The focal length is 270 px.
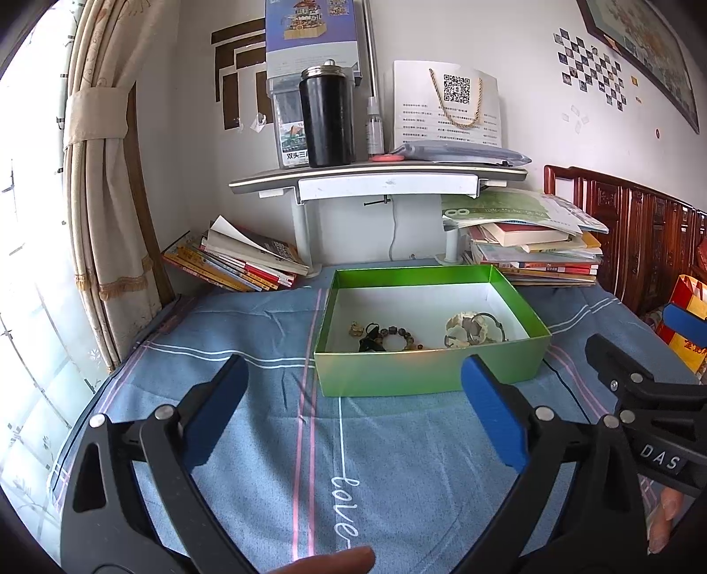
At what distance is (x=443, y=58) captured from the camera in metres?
0.470

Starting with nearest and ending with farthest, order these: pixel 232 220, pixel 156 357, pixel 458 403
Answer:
pixel 458 403, pixel 156 357, pixel 232 220

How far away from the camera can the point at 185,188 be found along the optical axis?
583 mm

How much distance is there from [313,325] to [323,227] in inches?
11.69

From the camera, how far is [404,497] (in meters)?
0.182

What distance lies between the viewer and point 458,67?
37.2 centimetres

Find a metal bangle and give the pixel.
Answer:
(491, 325)

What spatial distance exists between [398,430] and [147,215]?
1.858 feet

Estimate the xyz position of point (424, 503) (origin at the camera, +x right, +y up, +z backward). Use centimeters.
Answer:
(6.3, -19.7, -17.4)

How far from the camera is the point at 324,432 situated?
25.9 cm

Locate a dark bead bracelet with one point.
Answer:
(398, 337)

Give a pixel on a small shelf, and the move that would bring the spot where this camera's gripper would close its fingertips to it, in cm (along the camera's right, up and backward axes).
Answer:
(376, 177), offset (3.0, 16.7, -20.0)

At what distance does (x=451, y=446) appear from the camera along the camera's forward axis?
0.226m

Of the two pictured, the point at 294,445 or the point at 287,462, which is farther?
the point at 294,445

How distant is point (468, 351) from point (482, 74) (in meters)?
0.525

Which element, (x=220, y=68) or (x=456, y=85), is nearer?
(x=456, y=85)

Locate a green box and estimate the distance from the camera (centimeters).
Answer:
(424, 371), 27.4 centimeters

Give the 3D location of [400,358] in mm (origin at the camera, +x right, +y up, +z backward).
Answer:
(48, -80, -266)

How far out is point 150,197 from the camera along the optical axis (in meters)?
0.443

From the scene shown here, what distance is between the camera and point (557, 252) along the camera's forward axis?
0.411 meters

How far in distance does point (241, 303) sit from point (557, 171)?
887 mm

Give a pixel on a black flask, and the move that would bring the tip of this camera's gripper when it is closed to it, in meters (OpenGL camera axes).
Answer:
(327,117), offset (-0.036, 0.263, -0.201)
